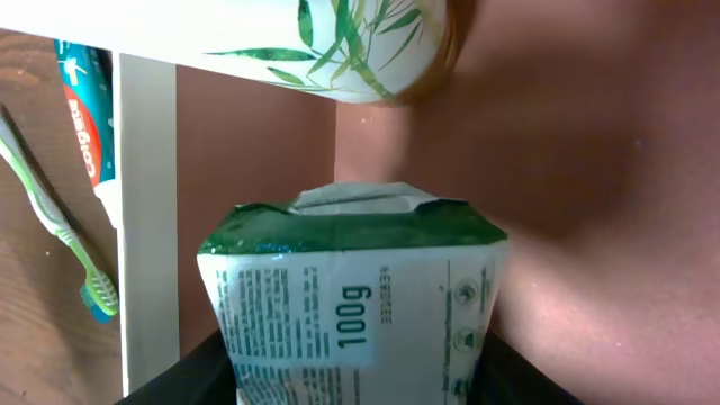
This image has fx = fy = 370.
Question: Let me know the depth of point 554,221.
Answer: Roughly 12.0 centimeters.

Question: Which is nearer to us in this shot, point 507,60 or point 41,177?
Answer: Point 507,60.

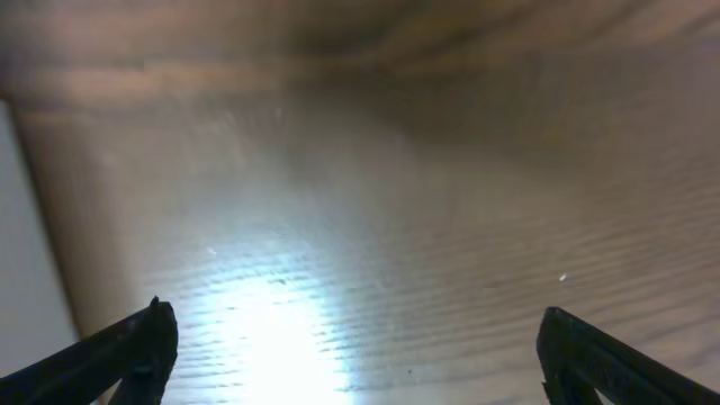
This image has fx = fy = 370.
Question: Let me know the depth of point 487,362.
Answer: Roughly 19.8 centimeters.

